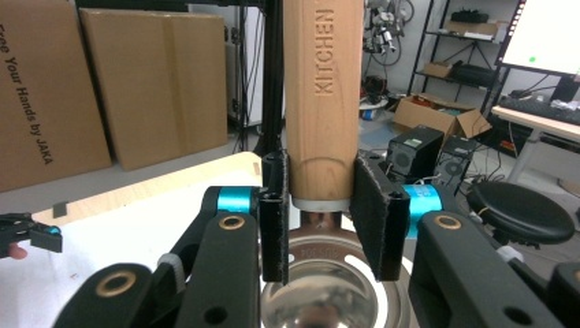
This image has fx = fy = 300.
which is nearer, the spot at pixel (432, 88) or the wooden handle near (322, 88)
the wooden handle near (322, 88)
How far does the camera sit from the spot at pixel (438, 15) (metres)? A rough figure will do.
2.63 metres
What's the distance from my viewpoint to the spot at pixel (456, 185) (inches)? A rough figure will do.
63 inches
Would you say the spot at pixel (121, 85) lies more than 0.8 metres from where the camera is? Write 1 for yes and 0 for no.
1
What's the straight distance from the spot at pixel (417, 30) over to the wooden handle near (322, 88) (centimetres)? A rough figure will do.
321 centimetres
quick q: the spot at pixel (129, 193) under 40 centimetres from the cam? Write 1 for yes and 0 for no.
0
